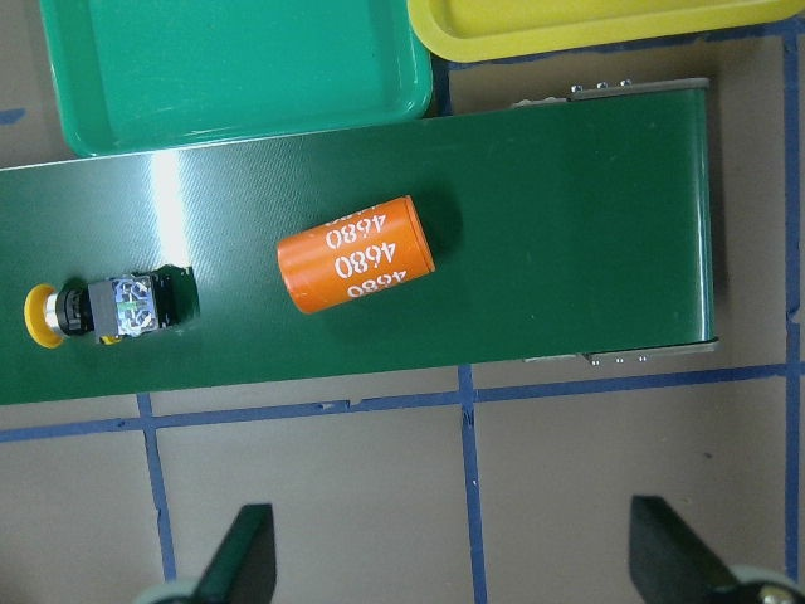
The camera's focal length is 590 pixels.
(1) From the wrist camera's point of view, how high or low is the smooth orange cylinder relative to the gripper's aim? No need to be exact.
Solution: up by 0.06 meters
(2) How much more must the gripper move forward for its fingers to be level with the smooth orange cylinder? No need to be exact.
Solution: ~0.17 meters
(3) What's the approach distance from the fingertips to the glossy dark-green conveyor belt? No need to be exact.
Solution: ~0.20 meters
(4) In order to align with the glossy dark-green conveyor belt, should the arm translate left or right?
Solution: right
